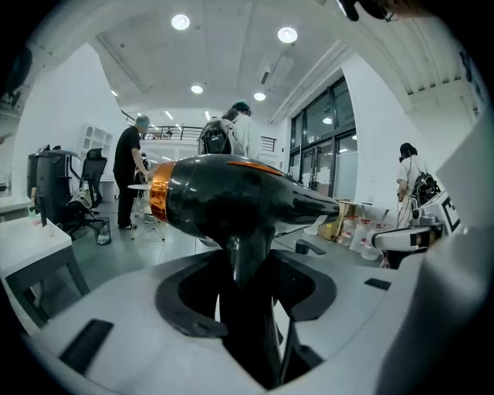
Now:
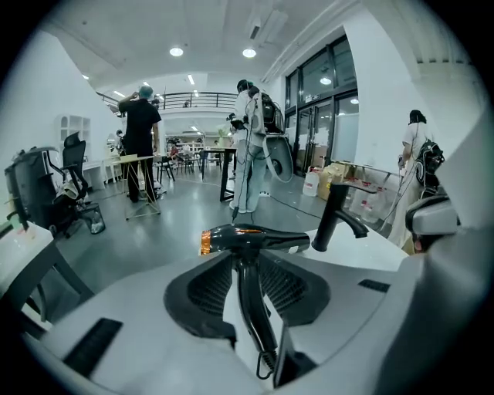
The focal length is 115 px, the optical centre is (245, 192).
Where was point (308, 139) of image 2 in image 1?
[311, 177]
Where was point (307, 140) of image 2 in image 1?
[310, 178]
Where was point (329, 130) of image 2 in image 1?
[331, 169]
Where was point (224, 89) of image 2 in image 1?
hidden
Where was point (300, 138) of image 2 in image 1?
[304, 176]
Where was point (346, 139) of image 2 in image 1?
[346, 177]
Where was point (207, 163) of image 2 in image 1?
hidden
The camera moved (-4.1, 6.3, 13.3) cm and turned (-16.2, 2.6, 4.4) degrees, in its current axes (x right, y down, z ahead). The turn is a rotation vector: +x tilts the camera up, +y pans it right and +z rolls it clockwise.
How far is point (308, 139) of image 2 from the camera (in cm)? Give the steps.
Same point in image 1: (311, 177)
Lens distortion: too large to triangulate
Estimated depth ≈ 334.4 cm
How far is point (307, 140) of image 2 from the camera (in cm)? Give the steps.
Same point in image 1: (310, 178)
Lens distortion: too large to triangulate
Estimated depth ≈ 339.1 cm
